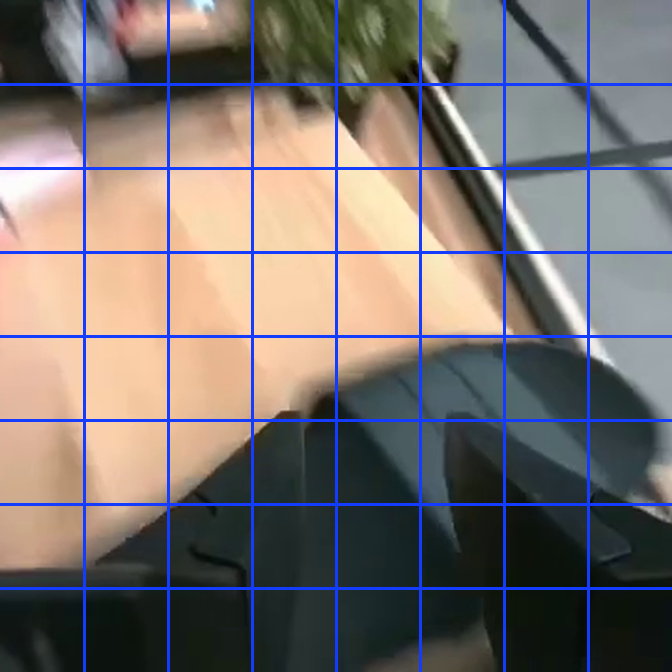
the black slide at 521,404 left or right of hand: right
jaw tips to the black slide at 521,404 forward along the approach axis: 10 cm
